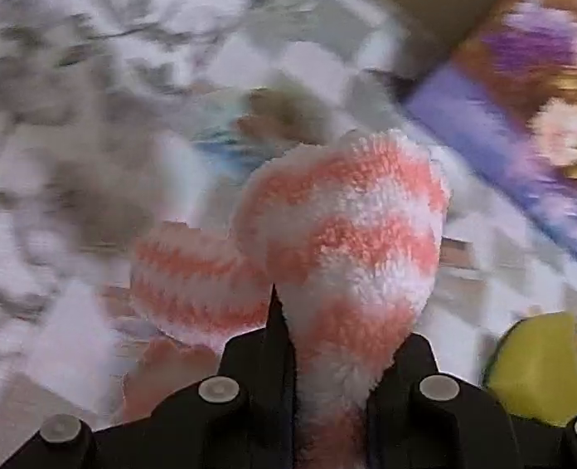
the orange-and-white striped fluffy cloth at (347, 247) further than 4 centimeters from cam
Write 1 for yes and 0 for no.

1

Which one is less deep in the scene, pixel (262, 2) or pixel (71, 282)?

Pixel (71, 282).

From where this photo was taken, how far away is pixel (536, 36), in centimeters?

Around 41.0 centimeters.

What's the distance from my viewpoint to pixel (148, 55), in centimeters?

Around 34.9 centimeters.

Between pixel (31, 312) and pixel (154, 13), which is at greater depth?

Pixel (154, 13).

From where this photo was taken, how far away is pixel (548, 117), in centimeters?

Around 46.2 centimeters.

